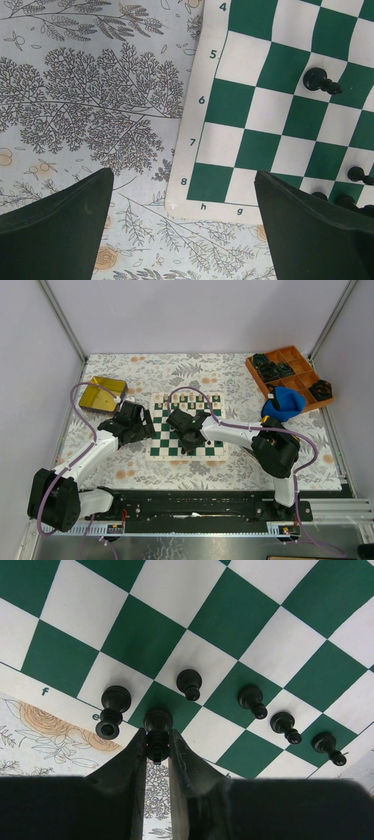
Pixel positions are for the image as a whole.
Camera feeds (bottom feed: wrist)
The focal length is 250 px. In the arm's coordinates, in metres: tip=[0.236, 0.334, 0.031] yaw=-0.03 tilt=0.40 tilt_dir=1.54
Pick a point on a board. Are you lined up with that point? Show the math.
Board: at (236, 613)
Going straight down, the gripper lands at: (158, 733)
Error right in the picture ≈ 0.044 m
Error up in the picture ≈ 0.064 m
Picture right, in the arm's axes = (cos(yaw), sin(yaw)) = (cos(-0.03), sin(-0.03)) = (1.000, -0.030)
Picture up, in the arm's axes = (-sin(yaw), cos(yaw)) = (0.030, 1.000)
Move = error right · picture right + error up · picture up = 0.044 · (1.000, -0.030) + 0.064 · (0.030, 1.000) = (0.046, 0.063) m
Goal = tip + move = (0.236, 0.334) + (0.046, 0.063) = (0.282, 0.397) m
Distance to move = √(0.046² + 0.063²) = 0.078 m
Lined up (within 0.02 m)? 0.078 ≥ 0.02, so no
